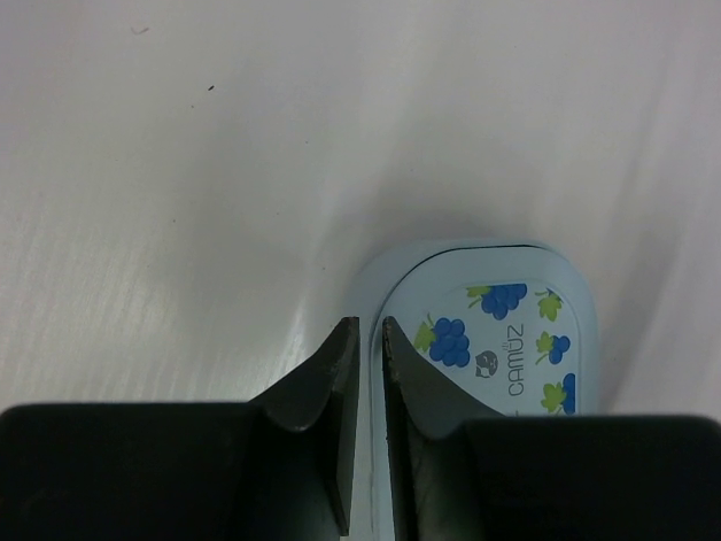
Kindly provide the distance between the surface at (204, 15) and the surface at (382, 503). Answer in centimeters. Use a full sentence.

The real-world distance between the surface at (204, 15) and the surface at (382, 503) is approximately 18.6 cm.

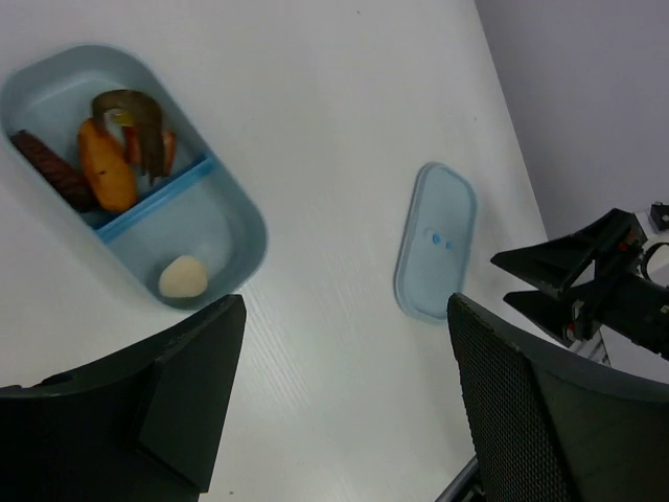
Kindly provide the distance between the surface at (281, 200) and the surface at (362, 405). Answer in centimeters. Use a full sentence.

The real-world distance between the surface at (281, 200) and the surface at (362, 405) is approximately 21.6 cm.

